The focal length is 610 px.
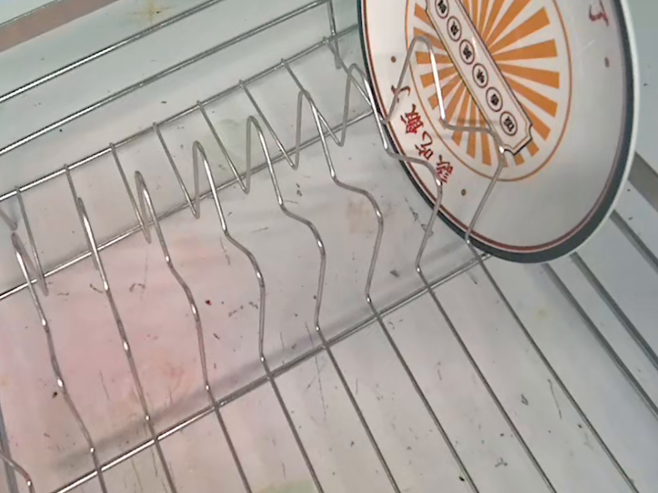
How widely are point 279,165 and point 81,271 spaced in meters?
0.135

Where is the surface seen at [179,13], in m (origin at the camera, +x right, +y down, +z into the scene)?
(-0.111, -0.162, 0.442)

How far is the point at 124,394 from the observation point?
33.1cm

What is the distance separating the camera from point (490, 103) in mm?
289

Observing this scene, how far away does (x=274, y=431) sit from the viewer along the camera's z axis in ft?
1.046

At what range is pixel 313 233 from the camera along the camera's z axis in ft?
1.187

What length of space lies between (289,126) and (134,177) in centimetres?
10.6

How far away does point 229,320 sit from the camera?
1.131 ft

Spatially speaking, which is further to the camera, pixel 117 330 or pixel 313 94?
pixel 313 94

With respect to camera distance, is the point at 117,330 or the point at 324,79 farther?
the point at 324,79

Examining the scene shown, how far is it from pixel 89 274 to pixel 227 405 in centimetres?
11.6

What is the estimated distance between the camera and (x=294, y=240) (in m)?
0.364

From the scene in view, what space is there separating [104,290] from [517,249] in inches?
9.12

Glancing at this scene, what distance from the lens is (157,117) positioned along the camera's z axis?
41.1cm

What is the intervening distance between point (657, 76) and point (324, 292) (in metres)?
0.252

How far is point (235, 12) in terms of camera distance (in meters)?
0.448

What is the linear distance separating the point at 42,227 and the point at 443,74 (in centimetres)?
25.9

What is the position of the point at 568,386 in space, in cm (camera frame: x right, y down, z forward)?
(12.0, 6.5, 32.1)

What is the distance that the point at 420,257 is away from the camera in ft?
1.161

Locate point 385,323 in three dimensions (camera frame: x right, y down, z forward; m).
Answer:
(0.030, 0.039, 0.339)
